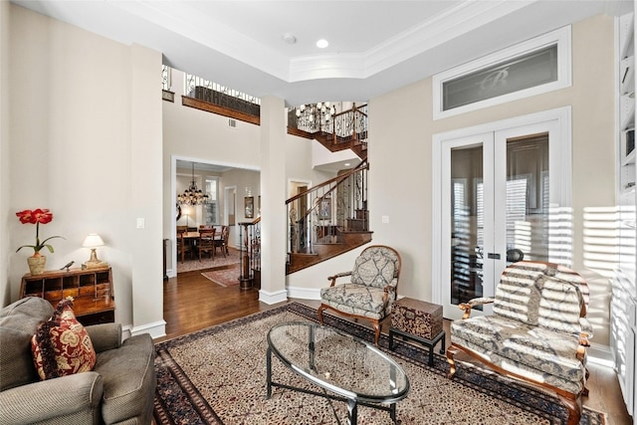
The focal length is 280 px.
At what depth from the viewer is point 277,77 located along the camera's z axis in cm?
386

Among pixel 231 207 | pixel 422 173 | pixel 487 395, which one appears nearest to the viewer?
pixel 487 395

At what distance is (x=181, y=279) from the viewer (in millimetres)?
5840

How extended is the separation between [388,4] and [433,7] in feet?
1.53

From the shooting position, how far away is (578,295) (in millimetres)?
2301

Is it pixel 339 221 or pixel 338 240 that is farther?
pixel 339 221

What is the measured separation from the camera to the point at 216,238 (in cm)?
957

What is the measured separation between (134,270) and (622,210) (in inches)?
183

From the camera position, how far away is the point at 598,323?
2607mm

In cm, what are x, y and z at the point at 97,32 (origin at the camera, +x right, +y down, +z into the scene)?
(-234, -190, 298)

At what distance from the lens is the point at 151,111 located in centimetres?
314

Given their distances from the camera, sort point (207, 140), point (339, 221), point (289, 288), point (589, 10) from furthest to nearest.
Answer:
point (339, 221) → point (207, 140) → point (289, 288) → point (589, 10)

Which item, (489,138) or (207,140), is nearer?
(489,138)

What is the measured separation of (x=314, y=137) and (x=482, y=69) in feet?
18.2

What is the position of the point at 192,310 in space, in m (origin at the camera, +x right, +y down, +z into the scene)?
(-1.77, 1.37, 3.97)

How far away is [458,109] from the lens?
352 centimetres

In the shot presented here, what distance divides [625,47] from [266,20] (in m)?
3.33

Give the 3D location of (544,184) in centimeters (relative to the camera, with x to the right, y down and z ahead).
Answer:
(236, -29, 294)

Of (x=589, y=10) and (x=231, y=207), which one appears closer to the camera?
(x=589, y=10)

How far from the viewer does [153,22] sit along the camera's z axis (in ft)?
9.20

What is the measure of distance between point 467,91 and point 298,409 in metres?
3.82

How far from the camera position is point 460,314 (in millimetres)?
3551

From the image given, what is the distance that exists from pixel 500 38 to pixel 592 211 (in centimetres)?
197
